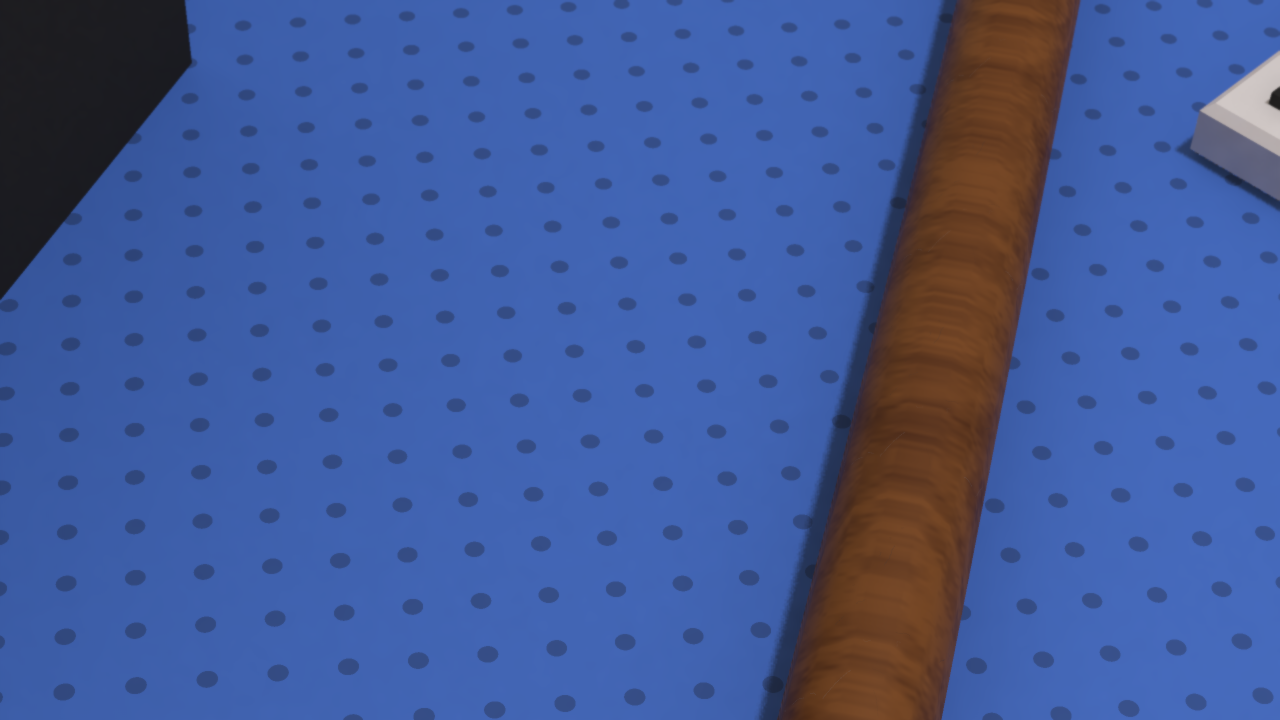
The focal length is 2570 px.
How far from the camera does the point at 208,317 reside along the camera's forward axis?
0.48 meters

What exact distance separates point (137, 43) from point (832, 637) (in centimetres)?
19.7

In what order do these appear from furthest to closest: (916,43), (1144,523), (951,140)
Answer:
(916,43)
(951,140)
(1144,523)

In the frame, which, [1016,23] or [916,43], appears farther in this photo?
[916,43]

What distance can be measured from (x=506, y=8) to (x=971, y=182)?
0.405ft

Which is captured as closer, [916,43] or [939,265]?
[939,265]

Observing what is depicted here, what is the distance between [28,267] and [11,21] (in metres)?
0.05

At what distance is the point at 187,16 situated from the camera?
54.3cm

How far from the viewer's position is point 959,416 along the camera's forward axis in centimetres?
43.6

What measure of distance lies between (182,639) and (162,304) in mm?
81

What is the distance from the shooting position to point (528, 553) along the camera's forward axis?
1.451ft

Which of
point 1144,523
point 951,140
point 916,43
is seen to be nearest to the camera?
point 1144,523

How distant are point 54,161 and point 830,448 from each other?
0.16 metres

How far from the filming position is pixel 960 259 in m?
0.46

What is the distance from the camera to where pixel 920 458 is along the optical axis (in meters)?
0.43

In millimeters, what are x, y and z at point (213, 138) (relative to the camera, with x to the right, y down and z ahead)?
(-86, -44, 516)

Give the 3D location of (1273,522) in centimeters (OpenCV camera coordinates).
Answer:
(11.2, 2.9, 45.3)

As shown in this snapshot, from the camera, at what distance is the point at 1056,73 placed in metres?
0.51

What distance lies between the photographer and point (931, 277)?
458 millimetres

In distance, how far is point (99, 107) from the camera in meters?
0.50

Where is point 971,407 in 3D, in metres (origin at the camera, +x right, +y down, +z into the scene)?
(0.056, 0.008, 0.438)

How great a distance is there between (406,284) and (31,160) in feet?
0.24

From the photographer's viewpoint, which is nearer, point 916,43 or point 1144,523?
point 1144,523
